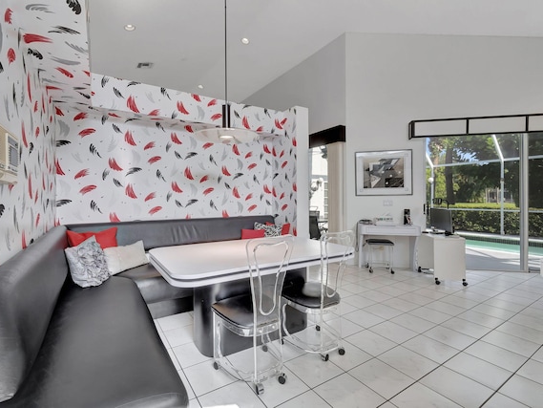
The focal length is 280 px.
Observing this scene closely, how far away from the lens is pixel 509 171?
4650 mm

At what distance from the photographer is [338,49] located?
498cm

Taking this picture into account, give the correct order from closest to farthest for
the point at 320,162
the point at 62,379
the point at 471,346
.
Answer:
1. the point at 62,379
2. the point at 471,346
3. the point at 320,162

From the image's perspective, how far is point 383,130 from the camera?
4868 mm

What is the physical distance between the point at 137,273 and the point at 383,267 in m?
3.90

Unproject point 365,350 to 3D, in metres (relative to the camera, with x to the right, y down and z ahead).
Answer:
(0.76, 1.18, 2.30)

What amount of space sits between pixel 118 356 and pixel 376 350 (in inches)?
75.2

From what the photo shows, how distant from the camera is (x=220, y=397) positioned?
69.6 inches

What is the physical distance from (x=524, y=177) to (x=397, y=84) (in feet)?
8.06

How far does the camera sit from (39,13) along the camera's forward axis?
1664mm

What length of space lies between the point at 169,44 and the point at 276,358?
504 centimetres

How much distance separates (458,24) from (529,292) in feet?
12.8

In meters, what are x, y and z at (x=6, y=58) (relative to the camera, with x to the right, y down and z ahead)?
(-1.59, -0.87, 1.67)

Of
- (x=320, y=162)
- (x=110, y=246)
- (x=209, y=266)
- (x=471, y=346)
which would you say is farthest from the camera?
(x=320, y=162)

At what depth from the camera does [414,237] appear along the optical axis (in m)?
4.77

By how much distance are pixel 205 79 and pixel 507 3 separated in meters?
5.31

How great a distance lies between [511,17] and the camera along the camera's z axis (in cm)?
394

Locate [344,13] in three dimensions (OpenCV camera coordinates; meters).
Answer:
(1.09, -2.85, 4.25)

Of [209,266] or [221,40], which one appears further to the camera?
[221,40]

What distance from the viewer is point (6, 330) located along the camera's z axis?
1.00 m

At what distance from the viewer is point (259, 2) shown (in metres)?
3.89

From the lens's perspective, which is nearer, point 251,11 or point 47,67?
point 47,67
